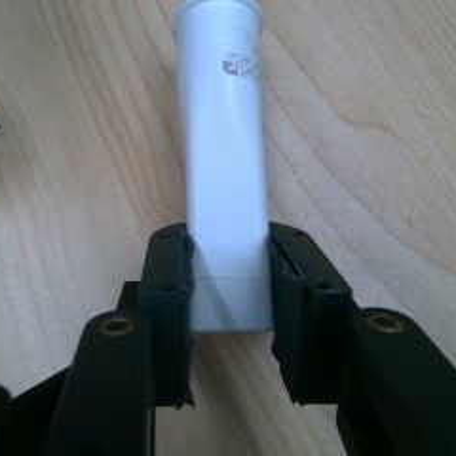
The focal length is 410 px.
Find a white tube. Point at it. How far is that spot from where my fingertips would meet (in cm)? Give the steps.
Where the fingertips would meet: pixel (225, 251), depth ≈ 11.2 cm
White tube: pixel (223, 143), depth ≈ 8.5 cm
Ahead = object depth − fingertip depth = 8.5 − 11.2 = -2.7 cm
Right of the fingertips ≈ -0.3 cm
Down from the fingertips ≈ -2.4 cm
Total distance = √(ahead² + right² + down²) = √((-2.7)² + (-0.3)² + (-2.4)²) = 3.6 cm
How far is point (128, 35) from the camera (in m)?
0.136
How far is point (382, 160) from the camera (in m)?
0.127
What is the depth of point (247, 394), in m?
0.108
